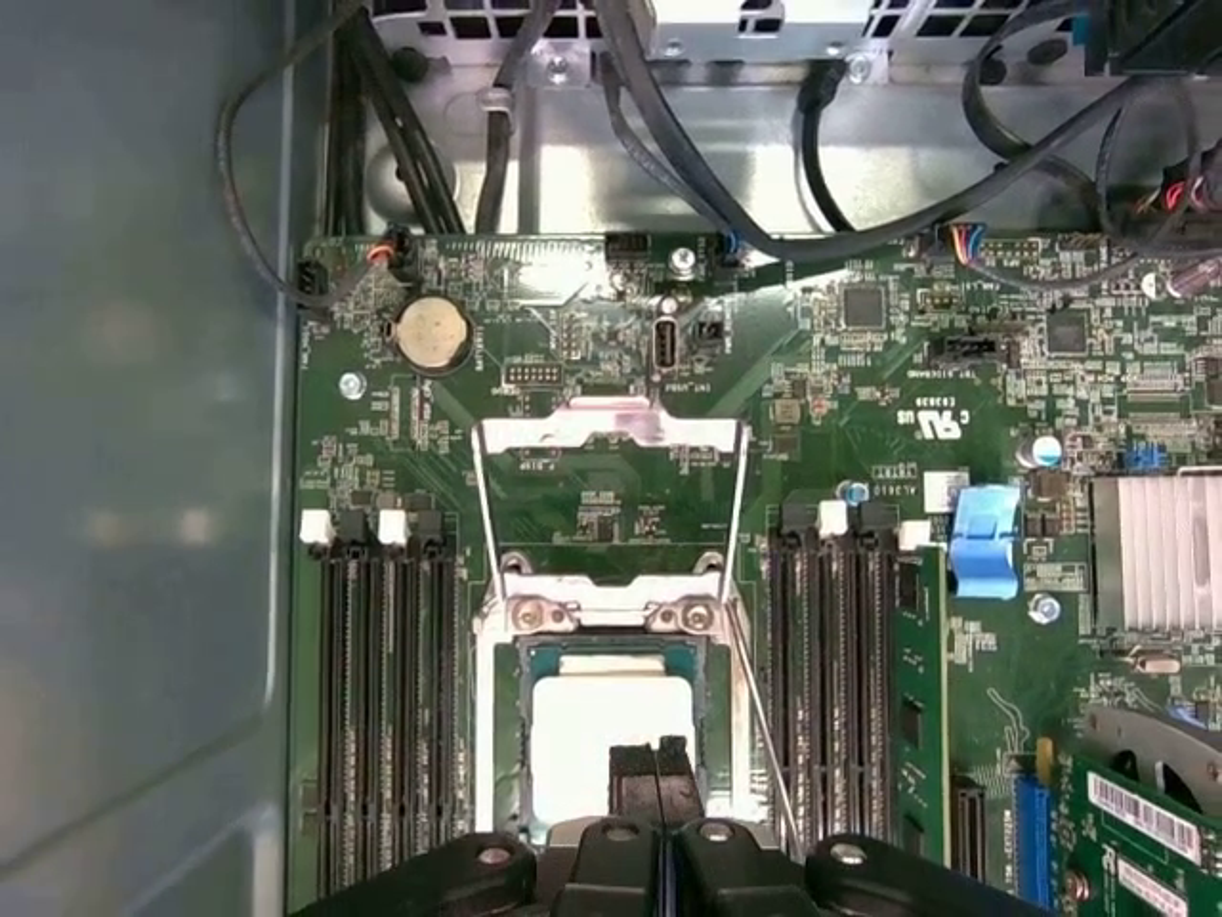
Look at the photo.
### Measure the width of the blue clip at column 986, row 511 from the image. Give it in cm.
~1.8cm.

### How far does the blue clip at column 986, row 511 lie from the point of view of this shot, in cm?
~20.7cm.

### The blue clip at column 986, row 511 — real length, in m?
~0.030m.

